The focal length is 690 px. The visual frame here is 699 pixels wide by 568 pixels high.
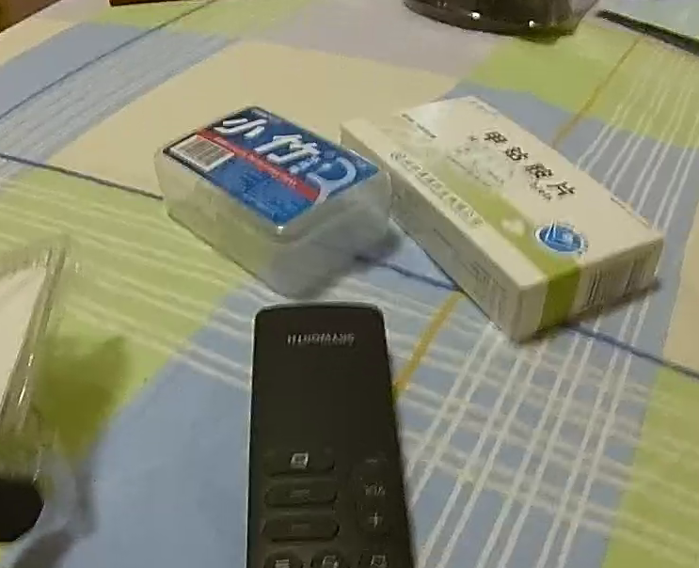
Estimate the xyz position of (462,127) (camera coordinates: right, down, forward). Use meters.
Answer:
(0.047, -0.068, 0.292)

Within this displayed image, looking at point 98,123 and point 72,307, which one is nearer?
point 72,307

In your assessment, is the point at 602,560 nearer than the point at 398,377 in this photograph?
Yes

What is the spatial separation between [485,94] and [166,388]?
0.251 meters

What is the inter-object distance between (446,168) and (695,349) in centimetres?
11.2

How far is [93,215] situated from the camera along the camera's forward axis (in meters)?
0.285

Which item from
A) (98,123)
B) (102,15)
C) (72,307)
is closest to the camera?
(72,307)

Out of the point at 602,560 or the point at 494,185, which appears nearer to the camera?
the point at 602,560

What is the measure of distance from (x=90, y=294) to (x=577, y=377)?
171mm

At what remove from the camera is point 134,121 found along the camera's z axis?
350mm

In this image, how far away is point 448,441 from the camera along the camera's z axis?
196mm

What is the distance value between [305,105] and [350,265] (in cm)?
13.4

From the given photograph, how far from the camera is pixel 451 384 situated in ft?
0.699

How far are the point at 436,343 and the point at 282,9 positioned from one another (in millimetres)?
340

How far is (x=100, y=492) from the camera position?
0.180 m

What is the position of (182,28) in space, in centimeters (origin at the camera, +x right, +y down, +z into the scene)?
(-11.1, -18.1, 45.6)

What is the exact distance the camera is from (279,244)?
0.760ft

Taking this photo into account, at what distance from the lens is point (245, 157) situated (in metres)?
0.257

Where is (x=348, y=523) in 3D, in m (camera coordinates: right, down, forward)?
(0.000, 0.052, 0.148)

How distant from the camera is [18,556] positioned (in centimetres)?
16.3

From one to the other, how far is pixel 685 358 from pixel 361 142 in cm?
14.7

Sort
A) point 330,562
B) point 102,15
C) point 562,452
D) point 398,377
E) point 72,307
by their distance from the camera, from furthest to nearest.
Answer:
point 102,15
point 72,307
point 398,377
point 562,452
point 330,562

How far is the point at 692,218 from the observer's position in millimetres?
293
